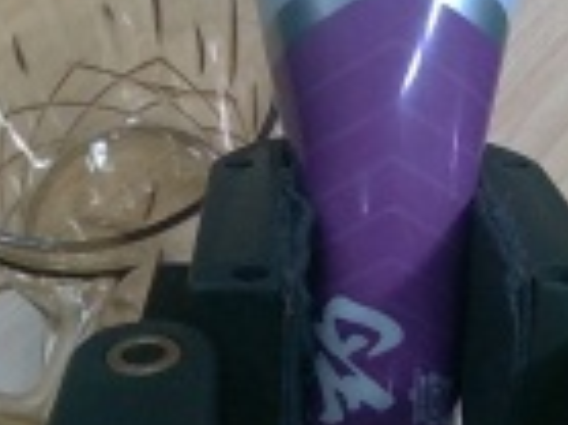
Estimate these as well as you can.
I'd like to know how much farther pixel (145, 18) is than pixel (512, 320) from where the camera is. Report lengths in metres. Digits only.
0.141

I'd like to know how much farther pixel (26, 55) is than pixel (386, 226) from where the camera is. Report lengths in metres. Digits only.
0.131

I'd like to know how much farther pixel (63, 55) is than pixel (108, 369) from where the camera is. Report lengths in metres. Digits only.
0.154

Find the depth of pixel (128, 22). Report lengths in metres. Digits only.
0.221

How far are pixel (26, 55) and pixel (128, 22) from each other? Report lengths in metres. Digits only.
0.026

